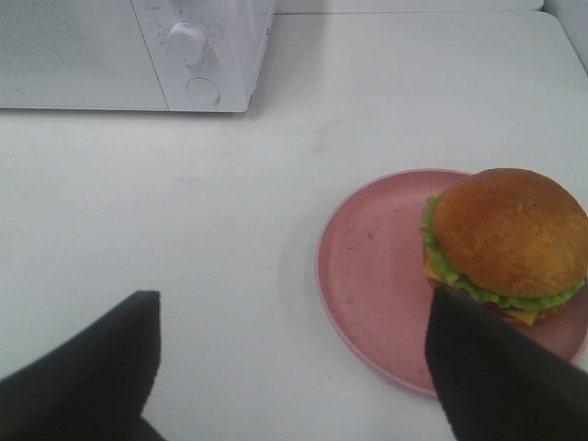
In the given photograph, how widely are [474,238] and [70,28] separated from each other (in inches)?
16.75

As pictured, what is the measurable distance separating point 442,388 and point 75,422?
8.1cm

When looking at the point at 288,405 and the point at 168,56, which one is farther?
the point at 168,56

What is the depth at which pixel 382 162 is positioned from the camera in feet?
1.581

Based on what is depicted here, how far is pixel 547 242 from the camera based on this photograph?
0.991 feet

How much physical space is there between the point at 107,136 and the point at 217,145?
0.132 meters

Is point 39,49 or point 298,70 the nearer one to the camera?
point 39,49

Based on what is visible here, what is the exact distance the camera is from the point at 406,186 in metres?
0.434

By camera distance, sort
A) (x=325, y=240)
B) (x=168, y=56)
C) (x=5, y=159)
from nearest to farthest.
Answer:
(x=325, y=240), (x=168, y=56), (x=5, y=159)

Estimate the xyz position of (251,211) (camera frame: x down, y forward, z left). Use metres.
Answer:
(0.009, 0.451, 0.042)

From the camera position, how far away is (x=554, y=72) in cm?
56.3

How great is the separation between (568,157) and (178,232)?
399 mm

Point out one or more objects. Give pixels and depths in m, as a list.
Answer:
- burger [507, 241]: 0.306 m
- round pink plate [372, 266]: 0.400 m

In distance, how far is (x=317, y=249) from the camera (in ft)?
1.292

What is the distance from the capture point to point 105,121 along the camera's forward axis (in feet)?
1.813

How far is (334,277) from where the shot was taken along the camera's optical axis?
1.304ft

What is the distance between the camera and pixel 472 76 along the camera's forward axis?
1.855ft

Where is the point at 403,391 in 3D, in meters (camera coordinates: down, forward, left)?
(0.137, 0.335, -0.080)
